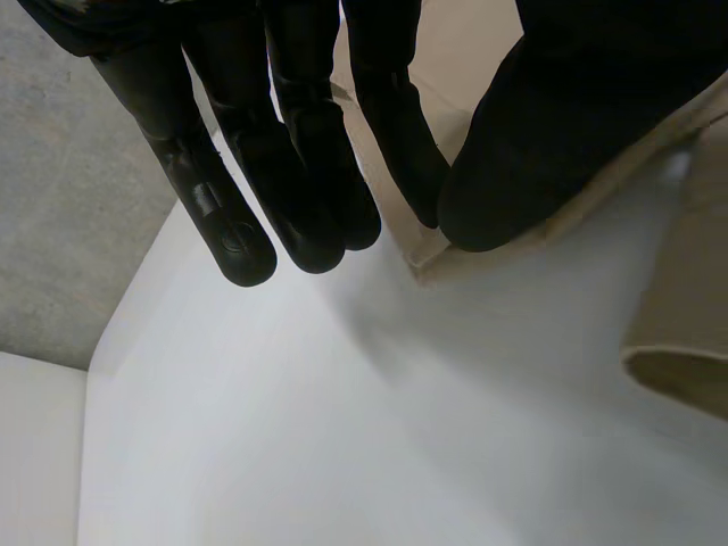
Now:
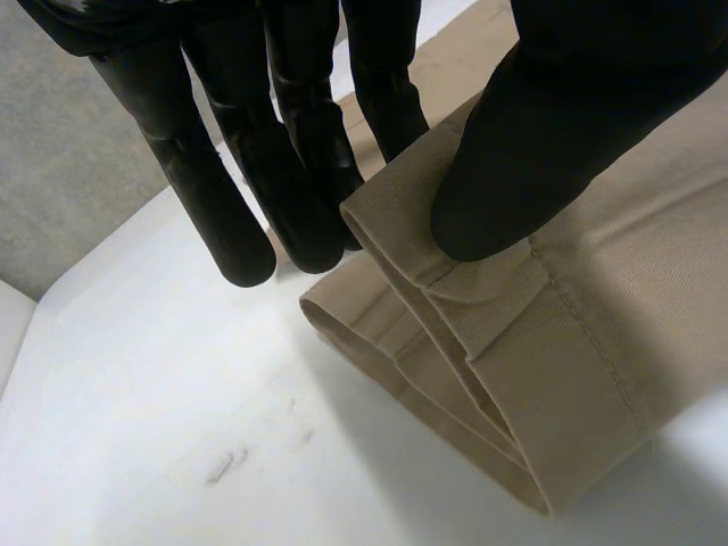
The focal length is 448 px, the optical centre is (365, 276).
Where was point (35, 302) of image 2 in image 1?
[84, 370]
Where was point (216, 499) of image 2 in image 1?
out of view
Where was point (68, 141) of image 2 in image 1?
[48, 174]
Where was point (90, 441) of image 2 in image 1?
out of view
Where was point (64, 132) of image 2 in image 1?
[38, 164]
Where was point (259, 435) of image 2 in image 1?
out of view
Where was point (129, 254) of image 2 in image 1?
[165, 288]
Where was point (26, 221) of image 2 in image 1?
[40, 284]
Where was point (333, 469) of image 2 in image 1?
out of view
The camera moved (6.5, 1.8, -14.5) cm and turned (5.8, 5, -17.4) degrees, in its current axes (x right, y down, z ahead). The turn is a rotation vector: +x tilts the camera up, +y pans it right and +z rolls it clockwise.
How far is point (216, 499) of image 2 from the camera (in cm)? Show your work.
In image 1: out of view, so can't triangulate
Depth ~ 21.4 cm
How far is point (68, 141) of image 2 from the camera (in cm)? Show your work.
In image 1: (48, 174)
Lens distortion: small
Corrected for the turn = (48, 174) rotated by (-5.8, -5, 17.4) degrees = (38, 117)
Disparity in x = 38 - 68 = -30 px
Pixels from centre = 38 - 365 = -327 px
Depth = (focal length * move right - pixels from centre * move ahead) / disparity = (448 * 6.5 - (-327) * (-14.5)) / (-30) = (2912 - 4741.5) / (-30) = -1829.5 / (-30) = 61.0 cm
